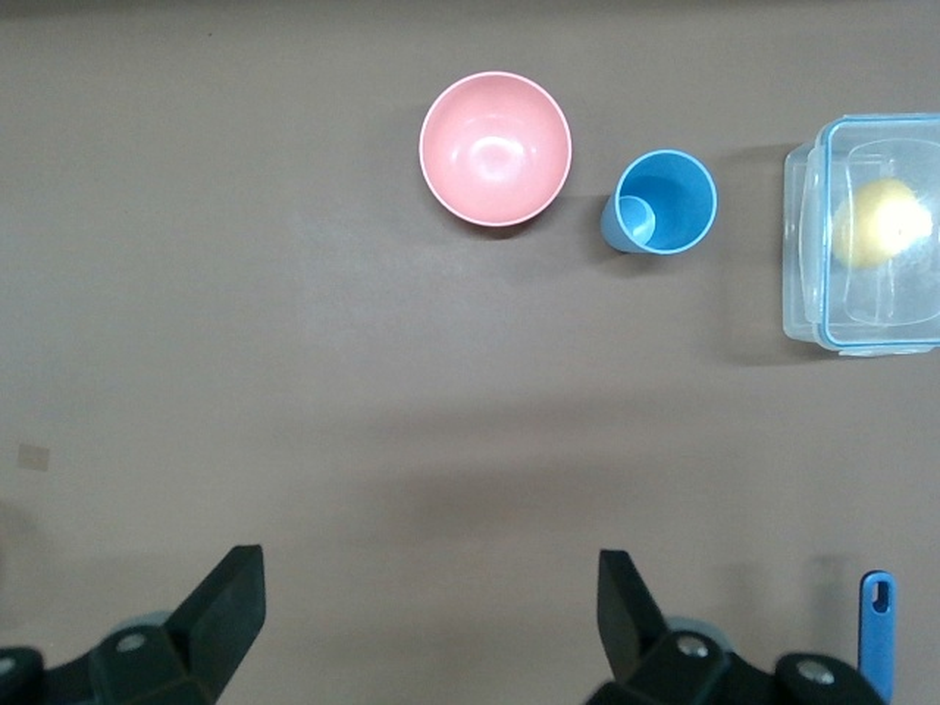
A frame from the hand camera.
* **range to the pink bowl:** 21.4 inches.
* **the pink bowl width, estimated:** 5.4 inches.
